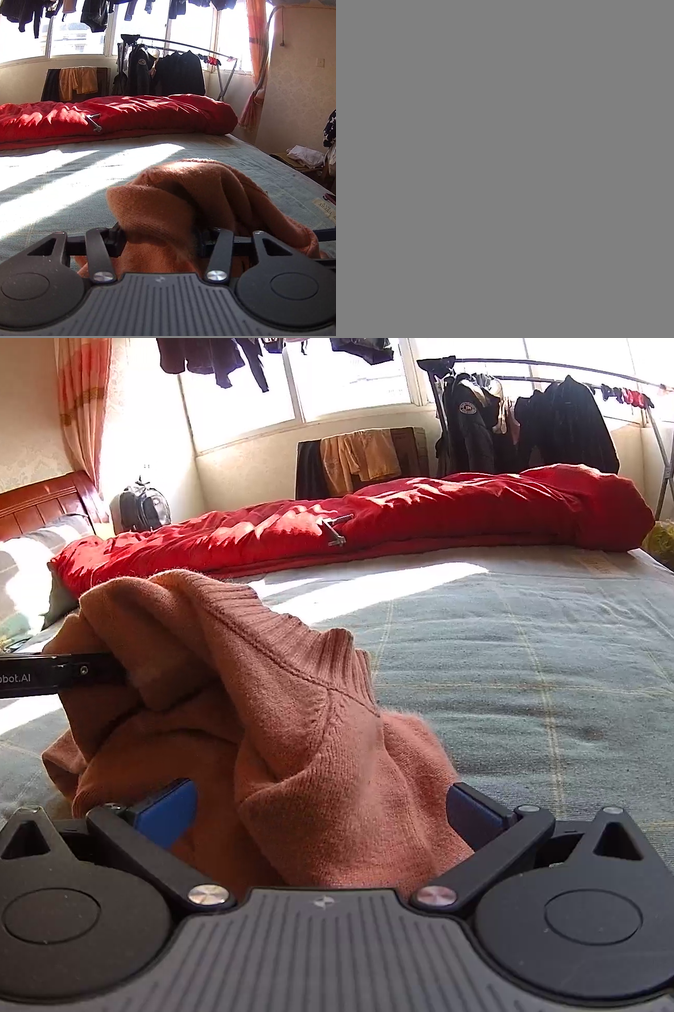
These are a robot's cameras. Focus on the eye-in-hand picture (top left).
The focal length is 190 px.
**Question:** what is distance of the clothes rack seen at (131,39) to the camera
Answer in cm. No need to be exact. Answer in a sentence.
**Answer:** From the viewpoint of this photo, the clothes rack seen at (131,39) is 150 cm away.

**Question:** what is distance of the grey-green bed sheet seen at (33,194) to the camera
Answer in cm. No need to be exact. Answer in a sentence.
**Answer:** From the viewpoint of this photo, the grey-green bed sheet seen at (33,194) is 35 cm away.

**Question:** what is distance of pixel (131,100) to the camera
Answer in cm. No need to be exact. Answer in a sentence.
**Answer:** From the viewpoint of this photo, pixel (131,100) is 90 cm away.

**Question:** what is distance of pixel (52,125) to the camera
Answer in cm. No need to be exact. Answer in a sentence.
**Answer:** From the viewpoint of this photo, pixel (52,125) is 65 cm away.

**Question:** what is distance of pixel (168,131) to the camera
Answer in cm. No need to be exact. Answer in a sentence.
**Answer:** From the viewpoint of this photo, pixel (168,131) is 88 cm away.

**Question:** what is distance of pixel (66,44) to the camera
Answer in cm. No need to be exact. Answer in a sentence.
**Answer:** From the viewpoint of this photo, pixel (66,44) is 176 cm away.

